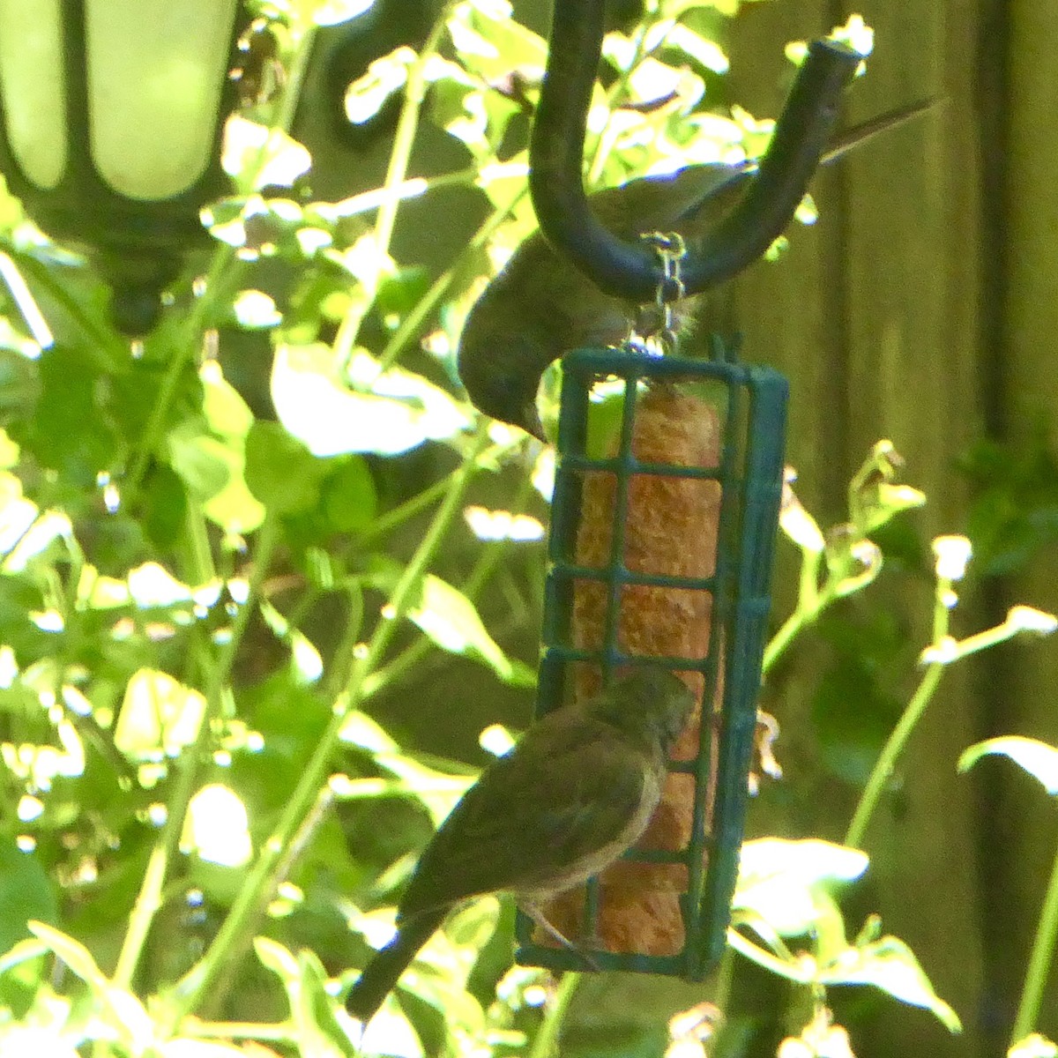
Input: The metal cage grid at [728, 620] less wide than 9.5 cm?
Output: yes
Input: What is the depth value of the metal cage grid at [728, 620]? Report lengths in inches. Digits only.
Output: 26.3
